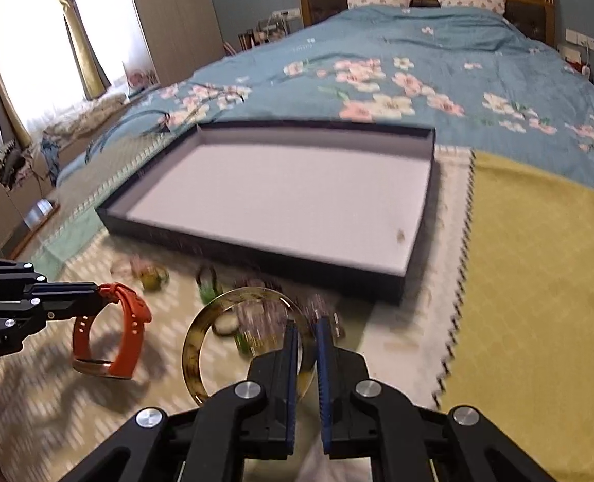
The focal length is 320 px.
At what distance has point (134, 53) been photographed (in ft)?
6.665

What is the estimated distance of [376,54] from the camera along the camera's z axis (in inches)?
31.61

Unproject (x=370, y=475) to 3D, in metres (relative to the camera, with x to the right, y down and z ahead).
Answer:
(0.034, 0.109, 0.114)

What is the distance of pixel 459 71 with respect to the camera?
0.779m

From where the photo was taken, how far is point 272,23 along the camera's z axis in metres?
2.200

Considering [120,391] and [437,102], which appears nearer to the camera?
[120,391]

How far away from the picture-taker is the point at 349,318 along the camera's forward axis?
0.182m

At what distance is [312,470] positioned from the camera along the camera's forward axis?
0.122 meters

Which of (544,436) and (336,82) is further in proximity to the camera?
(336,82)

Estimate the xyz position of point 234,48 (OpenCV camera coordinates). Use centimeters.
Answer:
(-59.7, -184.3, 257.2)

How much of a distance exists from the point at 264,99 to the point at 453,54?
0.844m

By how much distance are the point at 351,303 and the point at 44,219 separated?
44.9cm

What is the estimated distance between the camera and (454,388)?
0.448ft

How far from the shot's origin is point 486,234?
20.7 centimetres

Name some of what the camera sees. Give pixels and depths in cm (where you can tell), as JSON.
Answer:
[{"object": "tray", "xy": [251, 251], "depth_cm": 20.1}, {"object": "yellow-brown tortoiseshell bangle", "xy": [199, 333]}, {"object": "yellow blanket", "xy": [586, 307]}]

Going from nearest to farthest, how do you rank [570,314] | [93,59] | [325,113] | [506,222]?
[570,314], [506,222], [325,113], [93,59]

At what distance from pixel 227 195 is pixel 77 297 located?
16.9cm

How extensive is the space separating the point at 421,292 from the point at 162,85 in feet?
8.806
